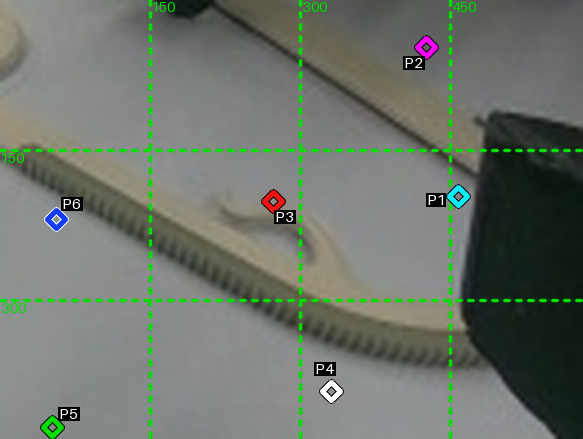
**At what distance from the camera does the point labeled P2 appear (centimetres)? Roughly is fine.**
27

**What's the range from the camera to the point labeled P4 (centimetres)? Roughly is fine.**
20

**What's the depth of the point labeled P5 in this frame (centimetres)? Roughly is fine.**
18

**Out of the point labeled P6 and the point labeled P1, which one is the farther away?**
point labeled P1

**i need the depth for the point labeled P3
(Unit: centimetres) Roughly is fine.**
23

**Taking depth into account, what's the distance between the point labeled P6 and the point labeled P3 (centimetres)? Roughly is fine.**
5

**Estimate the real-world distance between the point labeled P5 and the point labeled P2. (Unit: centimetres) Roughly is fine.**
14

